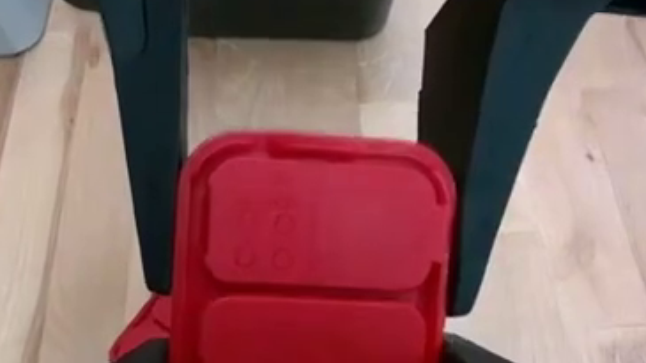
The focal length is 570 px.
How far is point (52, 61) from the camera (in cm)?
40.8
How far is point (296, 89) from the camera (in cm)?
37.8
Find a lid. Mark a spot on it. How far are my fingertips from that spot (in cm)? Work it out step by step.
Where the fingertips would meet: at (298, 360), depth ≈ 10.9 cm
Lid: at (317, 213), depth ≈ 9.3 cm
Ahead = object depth − fingertip depth = 9.3 − 10.9 = -1.6 cm
Right of the fingertips ≈ 0.2 cm
Down from the fingertips ≈ -2.7 cm
Straight-line distance = √(ahead² + right² + down²) = √((-1.6)² + 0.2² + (-2.7)²) = 3.1 cm
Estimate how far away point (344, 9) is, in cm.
36.7
